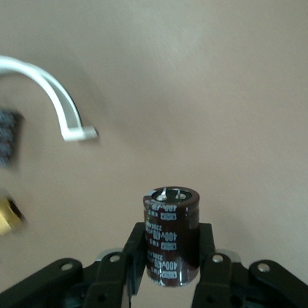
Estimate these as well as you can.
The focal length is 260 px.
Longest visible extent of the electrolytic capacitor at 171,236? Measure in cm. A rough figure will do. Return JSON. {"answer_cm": 5}
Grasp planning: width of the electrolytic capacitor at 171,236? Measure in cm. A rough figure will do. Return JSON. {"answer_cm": 3}
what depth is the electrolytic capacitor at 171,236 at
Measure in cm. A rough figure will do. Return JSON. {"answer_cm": 13}
